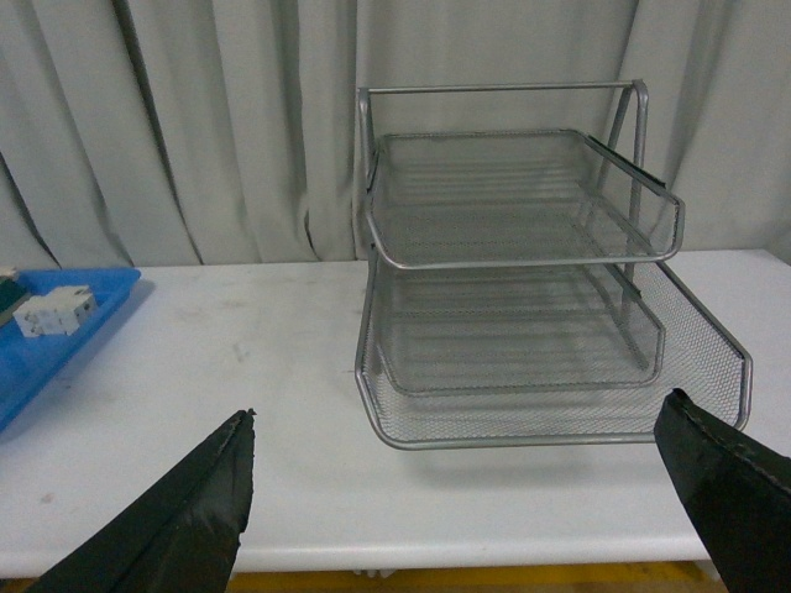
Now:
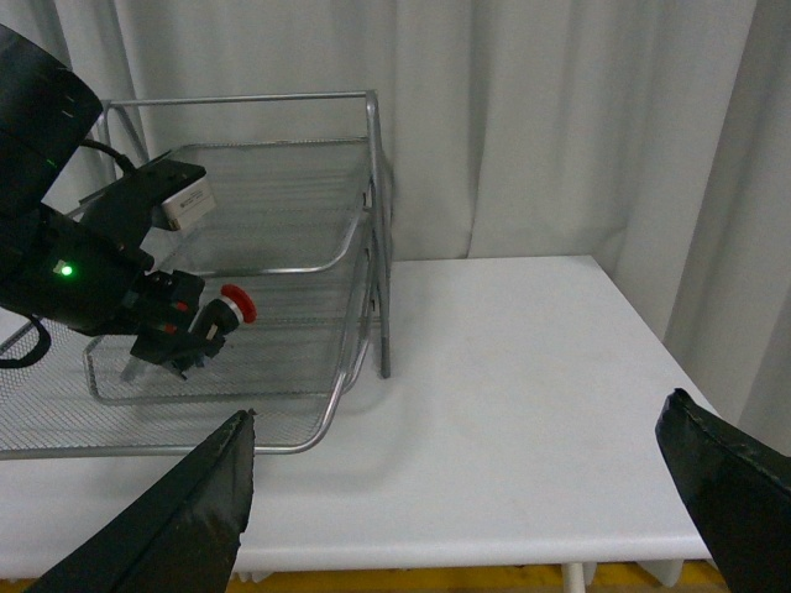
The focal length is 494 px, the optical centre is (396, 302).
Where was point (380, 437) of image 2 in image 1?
hidden
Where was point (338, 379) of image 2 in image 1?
moved
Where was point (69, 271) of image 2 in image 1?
moved
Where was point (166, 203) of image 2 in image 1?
moved
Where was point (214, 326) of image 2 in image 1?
moved
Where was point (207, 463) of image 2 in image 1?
on the gripper
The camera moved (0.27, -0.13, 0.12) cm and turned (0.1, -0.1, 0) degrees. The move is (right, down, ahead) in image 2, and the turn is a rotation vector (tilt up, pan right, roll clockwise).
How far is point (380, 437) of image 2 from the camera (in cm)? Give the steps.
Same point in image 1: hidden, so can't triangulate
Depth by eye ≈ 45.3 cm
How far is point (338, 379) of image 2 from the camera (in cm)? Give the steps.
Same point in image 1: it moved, so can't triangulate
Depth by eye ≈ 32.0 cm
